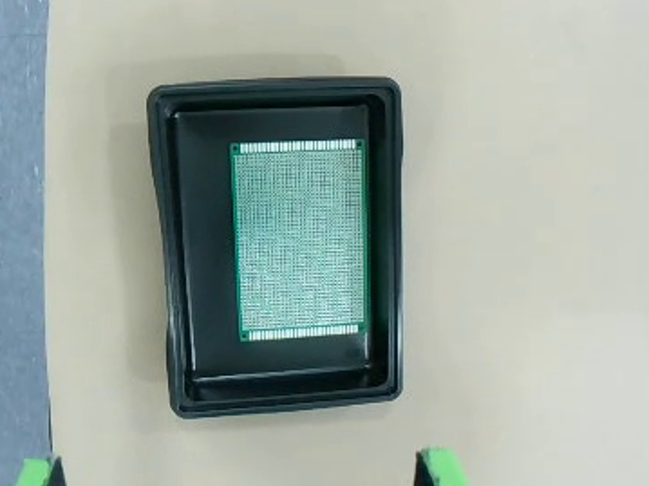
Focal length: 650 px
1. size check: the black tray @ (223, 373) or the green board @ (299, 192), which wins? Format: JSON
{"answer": "black tray"}
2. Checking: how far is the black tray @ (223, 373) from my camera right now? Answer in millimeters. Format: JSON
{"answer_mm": 400}
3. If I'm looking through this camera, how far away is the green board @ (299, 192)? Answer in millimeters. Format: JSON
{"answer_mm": 381}
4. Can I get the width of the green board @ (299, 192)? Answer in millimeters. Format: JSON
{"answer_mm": 80}
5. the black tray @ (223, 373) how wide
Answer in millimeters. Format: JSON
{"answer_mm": 132}
